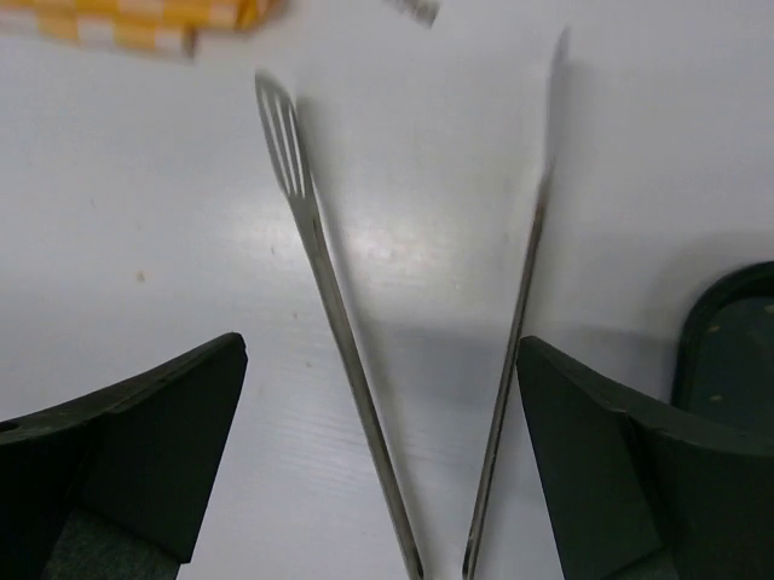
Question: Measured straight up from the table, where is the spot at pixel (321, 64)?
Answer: approximately 0.0 centimeters

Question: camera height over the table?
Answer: approximately 23.2 centimeters

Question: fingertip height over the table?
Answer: approximately 8.7 centimeters

